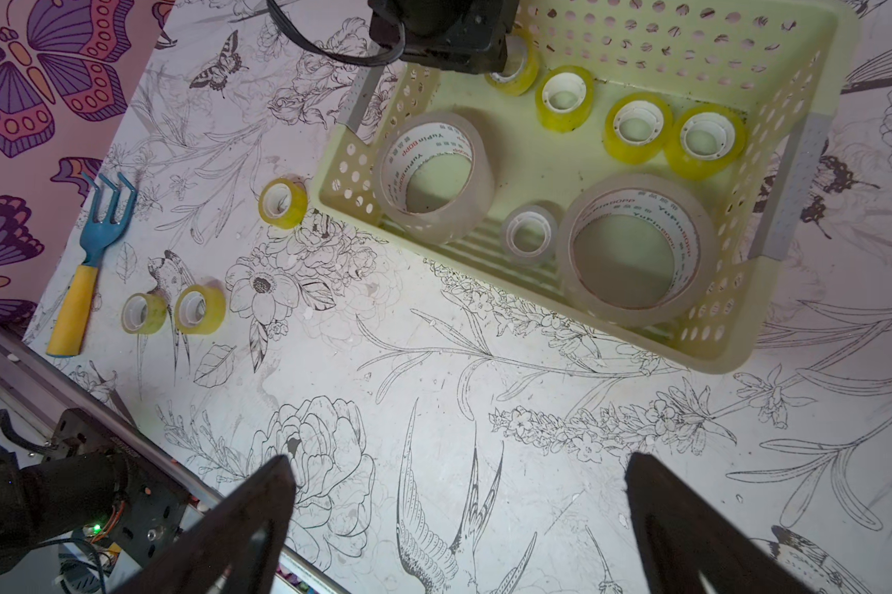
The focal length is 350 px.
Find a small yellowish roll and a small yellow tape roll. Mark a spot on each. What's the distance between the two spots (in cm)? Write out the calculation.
Small yellowish roll: pixel (644, 107), depth: about 27.7 cm
Small yellow tape roll: pixel (568, 79), depth: about 30.1 cm
Gap in the image plane: about 6.2 cm
Depth gap = 30.1 - 27.7 = 2.4 cm
Straight-line distance = sqrt(gap in the image plane^2 + depth gap^2) = sqrt(6.2^2 + 2.4^2) = 6.6 cm
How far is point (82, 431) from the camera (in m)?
0.38
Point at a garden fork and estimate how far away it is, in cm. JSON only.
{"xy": [100, 231], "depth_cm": 43.1}
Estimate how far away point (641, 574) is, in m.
0.24
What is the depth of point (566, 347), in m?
0.28
